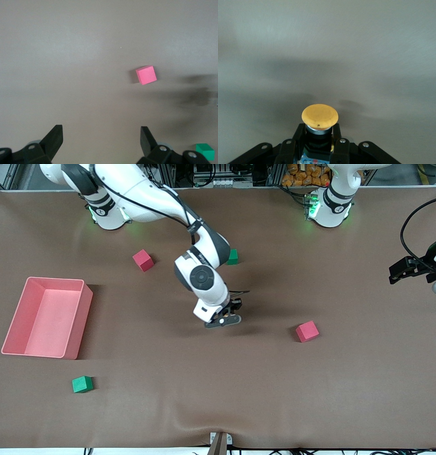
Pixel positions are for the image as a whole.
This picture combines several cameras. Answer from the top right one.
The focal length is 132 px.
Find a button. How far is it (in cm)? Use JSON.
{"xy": [320, 115], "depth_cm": 14.0}
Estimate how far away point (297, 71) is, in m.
0.215
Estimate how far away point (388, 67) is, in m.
0.187
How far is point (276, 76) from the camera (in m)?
0.225
